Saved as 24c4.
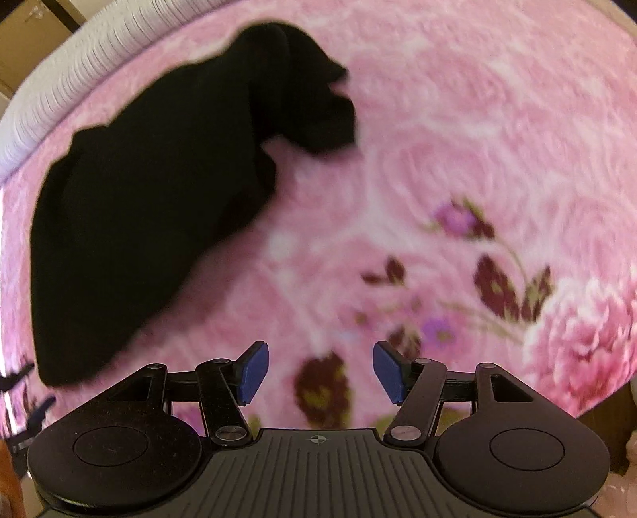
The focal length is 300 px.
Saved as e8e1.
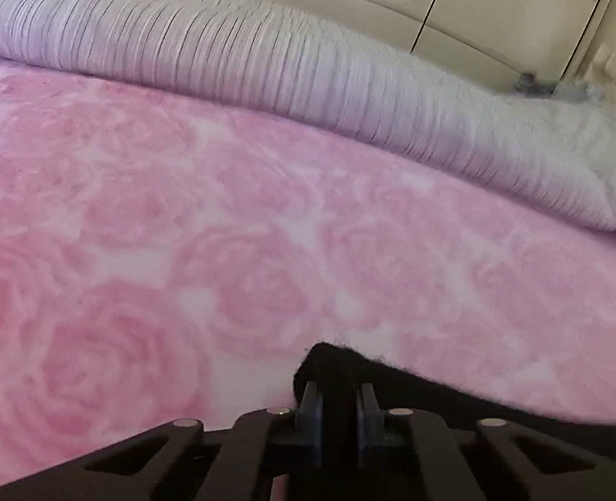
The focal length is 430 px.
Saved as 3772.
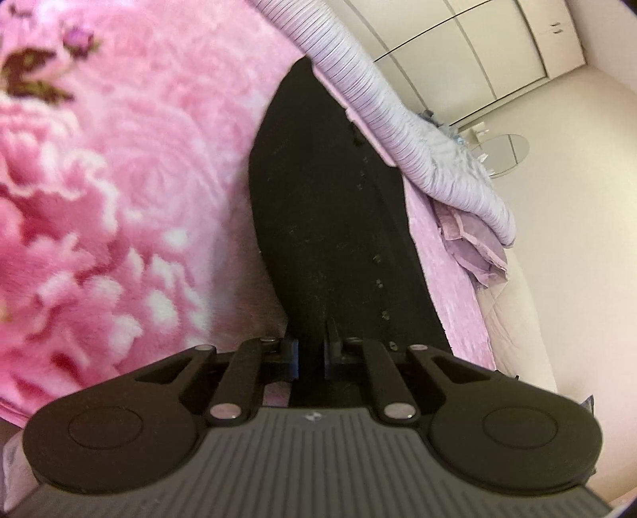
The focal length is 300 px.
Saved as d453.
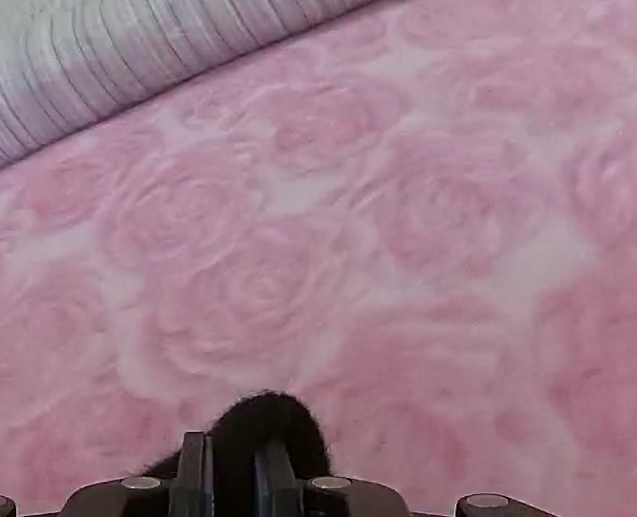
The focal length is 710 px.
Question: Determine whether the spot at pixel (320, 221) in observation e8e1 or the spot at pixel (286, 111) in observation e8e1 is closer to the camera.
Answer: the spot at pixel (320, 221) in observation e8e1

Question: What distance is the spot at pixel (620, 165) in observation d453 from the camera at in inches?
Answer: 12.6 in

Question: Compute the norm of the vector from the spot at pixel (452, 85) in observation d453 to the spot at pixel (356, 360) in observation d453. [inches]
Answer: 9.1 in

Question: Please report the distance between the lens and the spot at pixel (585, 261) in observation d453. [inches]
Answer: 10.9 in

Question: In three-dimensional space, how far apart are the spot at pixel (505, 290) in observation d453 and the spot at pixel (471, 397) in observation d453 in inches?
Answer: 2.2 in

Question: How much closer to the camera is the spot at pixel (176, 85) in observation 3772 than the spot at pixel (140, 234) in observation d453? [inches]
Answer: 9.4 in

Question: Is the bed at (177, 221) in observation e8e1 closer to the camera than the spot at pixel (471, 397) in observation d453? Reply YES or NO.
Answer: NO

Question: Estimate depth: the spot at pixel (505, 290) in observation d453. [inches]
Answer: 11.1 in

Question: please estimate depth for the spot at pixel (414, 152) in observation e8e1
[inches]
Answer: 23.4 in

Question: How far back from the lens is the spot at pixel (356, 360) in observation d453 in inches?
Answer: 11.1 in

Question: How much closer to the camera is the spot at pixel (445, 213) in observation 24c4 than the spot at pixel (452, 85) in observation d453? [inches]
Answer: 8.8 in

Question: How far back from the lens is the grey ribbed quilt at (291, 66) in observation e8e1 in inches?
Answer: 21.2 in

